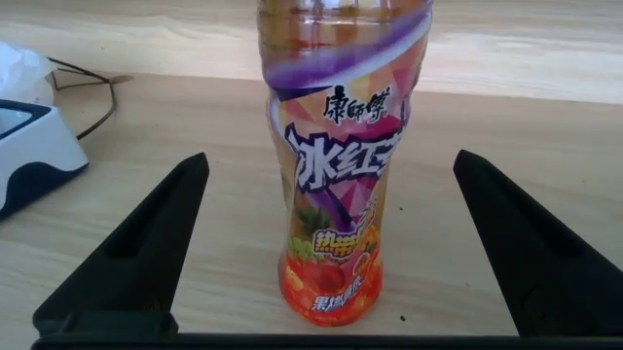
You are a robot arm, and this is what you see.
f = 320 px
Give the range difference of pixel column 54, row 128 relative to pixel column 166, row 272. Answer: approx. 0.217 m
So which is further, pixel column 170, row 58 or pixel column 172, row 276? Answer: pixel column 170, row 58
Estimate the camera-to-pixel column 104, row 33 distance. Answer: approx. 0.595 m
